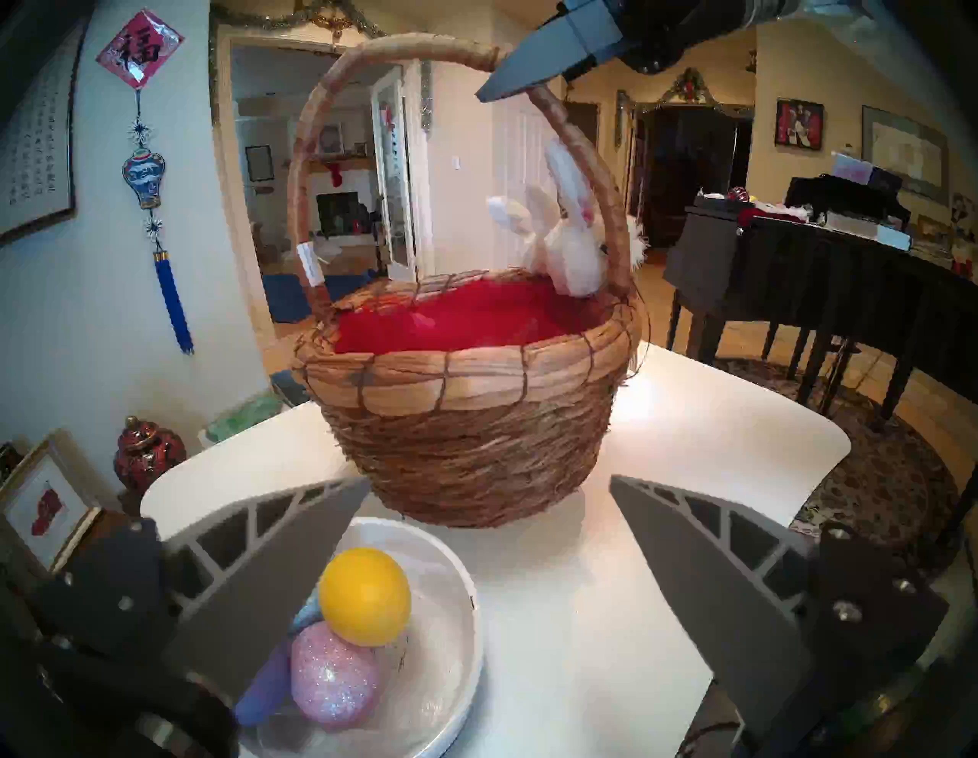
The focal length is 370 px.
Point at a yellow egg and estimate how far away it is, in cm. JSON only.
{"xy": [365, 593], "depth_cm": 15.0}
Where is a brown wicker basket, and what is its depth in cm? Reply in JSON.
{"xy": [480, 435], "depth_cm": 18.6}
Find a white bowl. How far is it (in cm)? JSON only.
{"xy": [433, 667], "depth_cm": 17.8}
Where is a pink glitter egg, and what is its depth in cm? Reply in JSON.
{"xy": [334, 672], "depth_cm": 13.9}
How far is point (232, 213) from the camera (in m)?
2.138
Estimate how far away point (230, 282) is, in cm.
119.9
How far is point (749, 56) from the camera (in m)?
2.774
